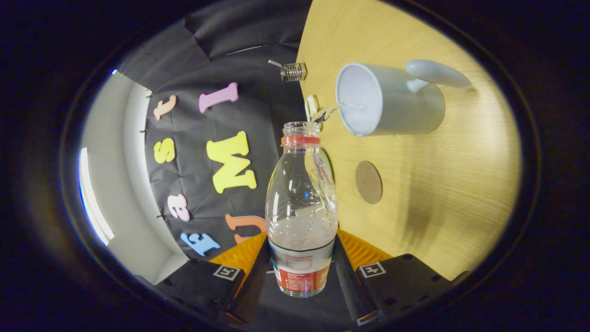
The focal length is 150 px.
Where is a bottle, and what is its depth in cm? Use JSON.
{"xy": [302, 207], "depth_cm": 10.2}
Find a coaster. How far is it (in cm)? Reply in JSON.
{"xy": [369, 182], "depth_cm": 33.8}
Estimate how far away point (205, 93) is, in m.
0.71
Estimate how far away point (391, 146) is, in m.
0.24
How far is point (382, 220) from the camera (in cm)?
30.0
